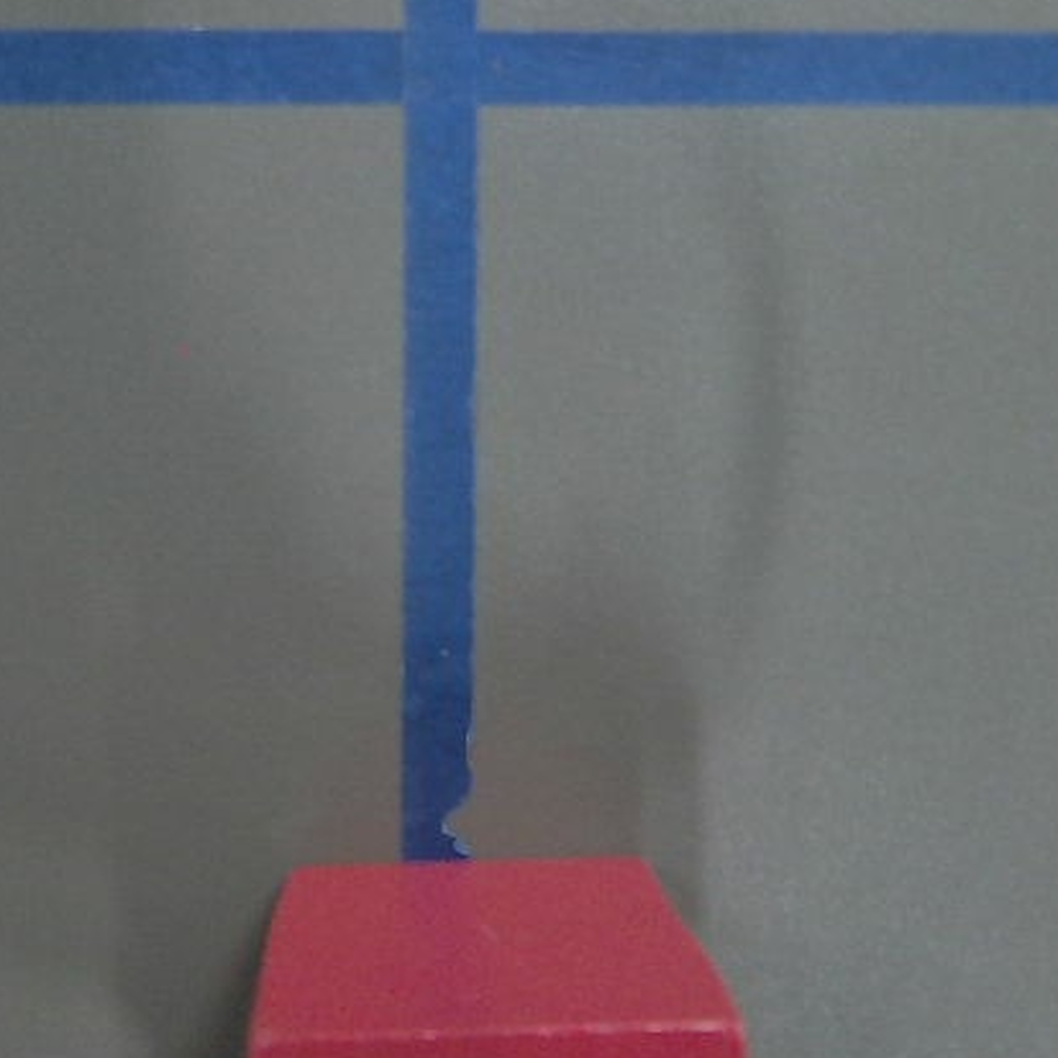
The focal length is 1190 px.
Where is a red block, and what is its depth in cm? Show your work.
Location: (488, 972)
Edges: (260, 973), (716, 973)
Size in the image = 716 - 260 = 456 px
Real size ≈ 5.1 cm
Distance from the camera = focal length * real size / size in the image = 1190 * 5.1 / 456 = 13.3 cm
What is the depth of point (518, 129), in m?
0.165
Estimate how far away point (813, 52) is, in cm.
16.5
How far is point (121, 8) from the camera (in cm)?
16.4
